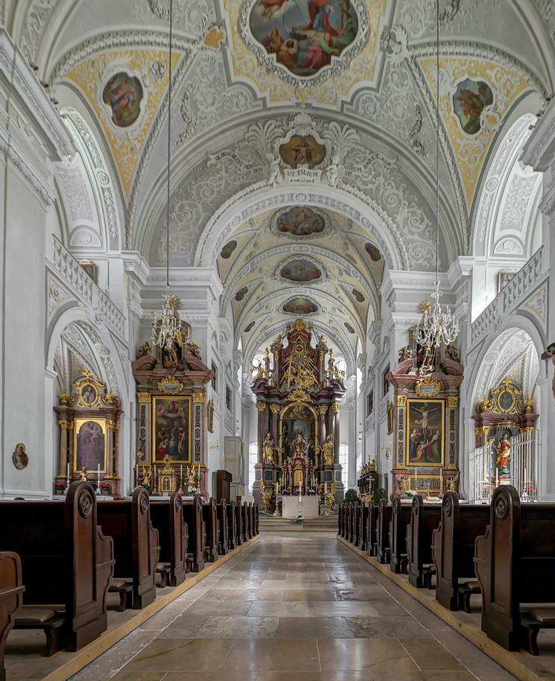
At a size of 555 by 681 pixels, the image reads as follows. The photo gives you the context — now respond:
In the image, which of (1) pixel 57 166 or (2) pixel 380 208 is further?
(2) pixel 380 208

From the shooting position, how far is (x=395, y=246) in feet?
57.0

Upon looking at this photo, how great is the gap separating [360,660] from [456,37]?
39.6 feet

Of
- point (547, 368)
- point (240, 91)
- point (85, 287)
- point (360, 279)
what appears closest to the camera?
point (547, 368)

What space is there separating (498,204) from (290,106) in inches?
218

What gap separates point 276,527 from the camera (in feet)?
70.0

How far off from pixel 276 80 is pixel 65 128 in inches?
256

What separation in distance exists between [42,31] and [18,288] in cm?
424

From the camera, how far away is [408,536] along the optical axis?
692cm

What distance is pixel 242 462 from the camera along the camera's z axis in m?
27.9

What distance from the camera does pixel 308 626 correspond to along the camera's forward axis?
4852 millimetres

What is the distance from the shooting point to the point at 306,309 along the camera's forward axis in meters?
30.6

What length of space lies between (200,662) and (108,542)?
1159mm

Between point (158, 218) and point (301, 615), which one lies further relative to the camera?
point (158, 218)

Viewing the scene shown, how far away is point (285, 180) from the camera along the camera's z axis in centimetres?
1761

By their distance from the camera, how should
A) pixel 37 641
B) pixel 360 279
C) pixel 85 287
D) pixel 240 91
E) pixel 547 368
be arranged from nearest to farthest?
pixel 37 641 → pixel 547 368 → pixel 85 287 → pixel 240 91 → pixel 360 279

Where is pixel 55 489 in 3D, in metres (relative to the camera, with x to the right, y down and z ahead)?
(-5.11, 3.45, 14.91)

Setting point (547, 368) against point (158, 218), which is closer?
point (547, 368)

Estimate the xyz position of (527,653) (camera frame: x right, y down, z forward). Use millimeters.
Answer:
(1475, 1841, 3715)

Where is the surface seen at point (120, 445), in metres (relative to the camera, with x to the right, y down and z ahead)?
(-3.77, 2.52, 15.52)

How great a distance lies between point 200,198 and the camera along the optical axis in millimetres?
17463

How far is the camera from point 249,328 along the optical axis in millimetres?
30336

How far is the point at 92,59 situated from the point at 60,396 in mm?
7350
